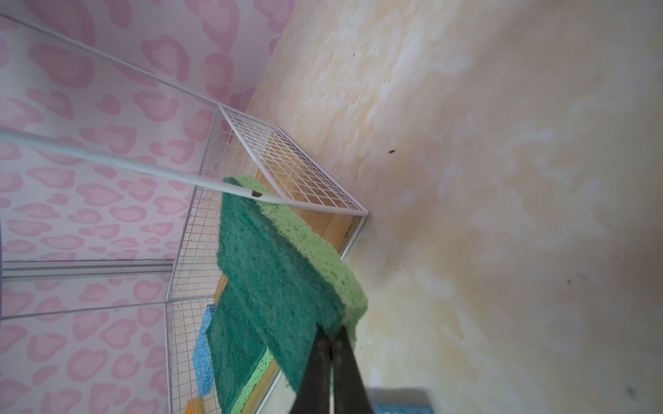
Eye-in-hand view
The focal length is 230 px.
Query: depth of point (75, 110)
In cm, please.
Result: Close to 37.7 cm.
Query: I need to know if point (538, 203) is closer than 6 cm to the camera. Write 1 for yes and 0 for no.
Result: 0
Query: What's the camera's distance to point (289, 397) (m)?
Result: Approximately 0.244 m.
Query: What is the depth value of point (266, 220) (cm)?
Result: 11.9 cm, roughly.
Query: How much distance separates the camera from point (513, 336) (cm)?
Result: Around 11.8 cm.
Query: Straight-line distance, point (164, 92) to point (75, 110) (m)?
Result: ~0.136 m
